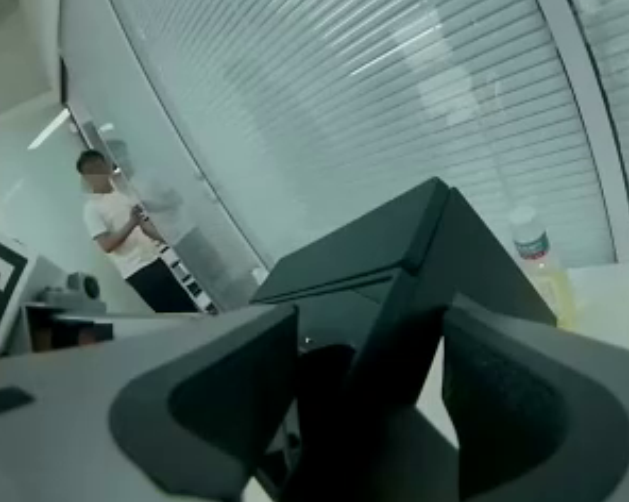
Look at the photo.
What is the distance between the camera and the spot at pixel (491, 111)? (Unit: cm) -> In this image, the depth of the spot at pixel (491, 111) is roughly 39.4 centimetres.
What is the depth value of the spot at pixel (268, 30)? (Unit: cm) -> Seen from the camera, the spot at pixel (268, 30) lies at a depth of 53.9 centimetres.
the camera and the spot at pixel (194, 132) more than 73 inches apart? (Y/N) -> N
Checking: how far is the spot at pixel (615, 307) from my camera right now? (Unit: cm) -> Measured from the camera, the spot at pixel (615, 307) is 34.7 centimetres away.
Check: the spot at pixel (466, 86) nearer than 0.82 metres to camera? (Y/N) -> Y
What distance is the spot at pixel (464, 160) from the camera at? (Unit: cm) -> The range from the camera to the spot at pixel (464, 160) is 47.8 centimetres.
